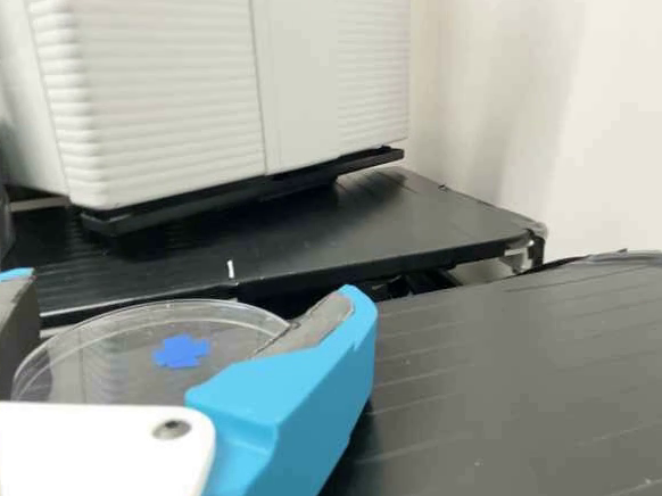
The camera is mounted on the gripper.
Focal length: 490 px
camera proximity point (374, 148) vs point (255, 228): point (255, 228)
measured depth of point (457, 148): 483 mm
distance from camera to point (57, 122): 297 mm
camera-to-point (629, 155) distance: 324 mm
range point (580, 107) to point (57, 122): 342 mm
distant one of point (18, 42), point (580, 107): point (580, 107)
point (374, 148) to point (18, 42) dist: 299 mm
